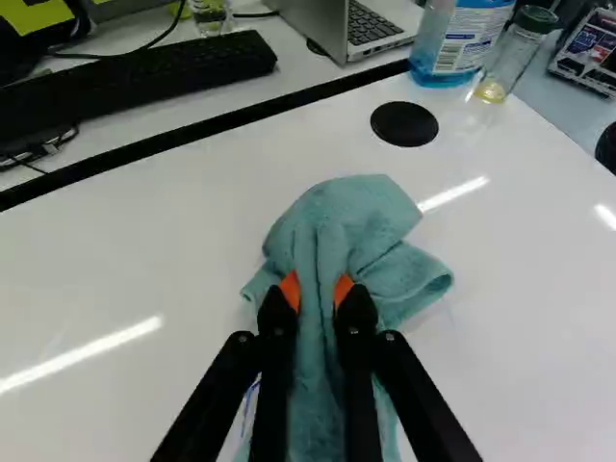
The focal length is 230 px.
**Question:** Is the spot at pixel (381, 46) out past 7.4 in from the camera?
**Answer:** Yes

**Question:** Does the spot at pixel (230, 192) or the spot at pixel (501, 100) sit farther from the camera?
**Answer:** the spot at pixel (501, 100)

**Question:** So how far away from us is the spot at pixel (156, 125) in this picture?
**Answer:** 12.0 in, roughly.

**Question:** Ranking the spot at pixel (332, 259) and the spot at pixel (229, 331) by distance from the camera, which comes out farther?
**Answer:** That would be the spot at pixel (229, 331).

**Question:** Checking: how far is the spot at pixel (559, 147) from my camera right now?
**Answer:** It's roughly 11.6 in from the lens.

**Question:** Judging from the image, how far is the spot at pixel (381, 46) from the spot at pixel (332, 259)?
**Answer:** They're about 15.5 in apart.

